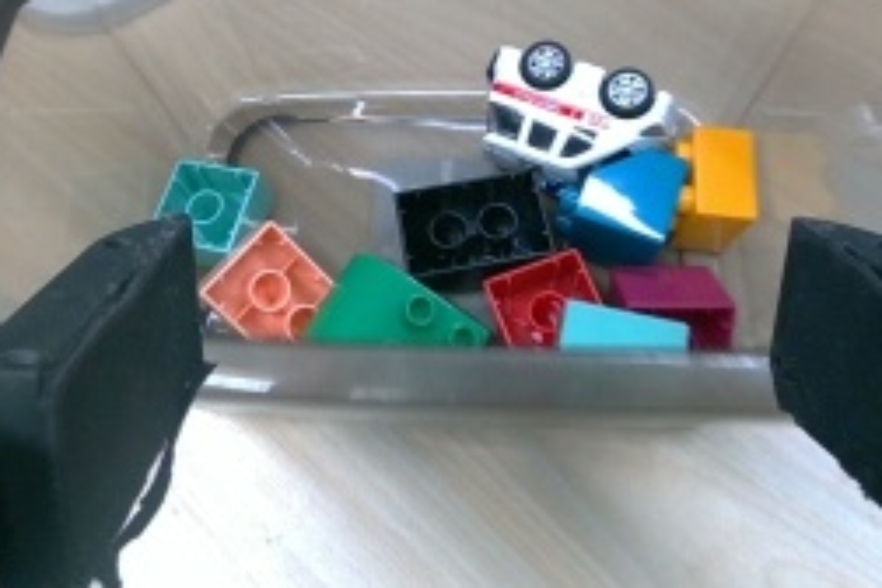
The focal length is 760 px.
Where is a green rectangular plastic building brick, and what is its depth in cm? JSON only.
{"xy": [379, 309], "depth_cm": 23.3}
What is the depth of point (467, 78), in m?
0.306
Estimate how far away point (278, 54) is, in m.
0.318
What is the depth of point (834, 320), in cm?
8.7
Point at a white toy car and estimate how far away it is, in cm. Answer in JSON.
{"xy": [572, 110], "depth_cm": 24.6}
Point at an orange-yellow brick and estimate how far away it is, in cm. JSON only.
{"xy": [715, 208], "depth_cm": 23.6}
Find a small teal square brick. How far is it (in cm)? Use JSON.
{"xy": [215, 194], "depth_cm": 26.4}
